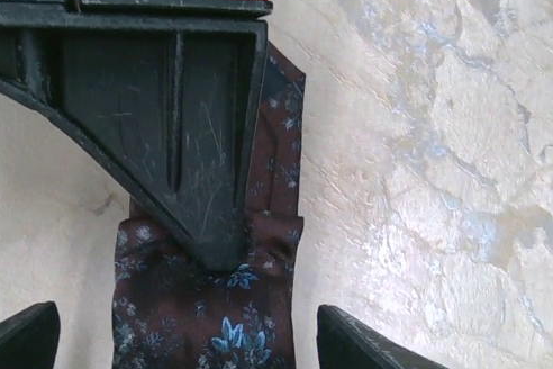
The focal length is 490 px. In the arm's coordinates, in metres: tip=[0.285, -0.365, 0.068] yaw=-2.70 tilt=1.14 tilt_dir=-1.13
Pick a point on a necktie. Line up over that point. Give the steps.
Necktie: at (205, 361)
Going straight down, the gripper lands at: (187, 323)
Error right in the picture ~ 0.006 m
Error up in the picture ~ -0.013 m
Picture right, in the arm's axes = (cos(yaw), sin(yaw)) = (cos(-2.70), sin(-2.70)) = (-0.904, -0.427)
Picture up, in the arm's axes = (-sin(yaw), cos(yaw)) = (0.427, -0.904)
Move = error right * picture right + error up * picture up = 0.006 * (-0.904, -0.427) + (-0.013) * (0.427, -0.904) = (-0.011, 0.009) m
Target = tip + move = (0.285, -0.365) + (-0.011, 0.009) = (0.274, -0.356) m
Distance to move = sqrt((-0.011)**2 + 0.009**2) = 0.014 m
Lined up before moving (within 0.02 m)? 0.014 < 0.02, so yes
